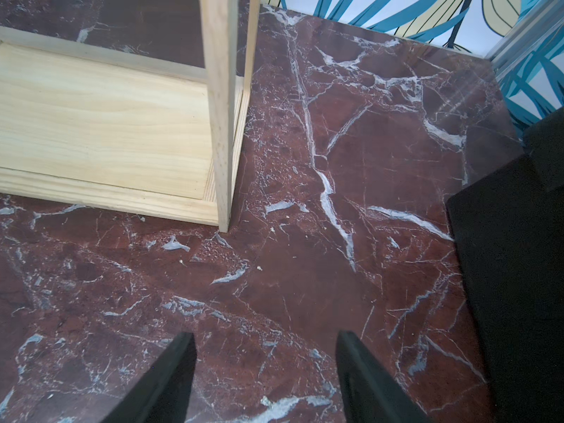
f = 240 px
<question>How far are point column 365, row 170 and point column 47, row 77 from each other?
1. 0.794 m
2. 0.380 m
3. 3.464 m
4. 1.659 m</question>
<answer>2</answer>
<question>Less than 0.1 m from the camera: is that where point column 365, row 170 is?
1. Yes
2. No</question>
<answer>2</answer>
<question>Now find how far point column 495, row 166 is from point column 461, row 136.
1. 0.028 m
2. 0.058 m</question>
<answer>2</answer>
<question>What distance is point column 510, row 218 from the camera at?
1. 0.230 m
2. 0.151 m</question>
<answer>1</answer>
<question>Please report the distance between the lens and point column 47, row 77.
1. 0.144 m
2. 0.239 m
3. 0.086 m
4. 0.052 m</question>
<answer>2</answer>
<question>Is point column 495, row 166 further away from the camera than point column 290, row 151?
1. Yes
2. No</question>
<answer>1</answer>
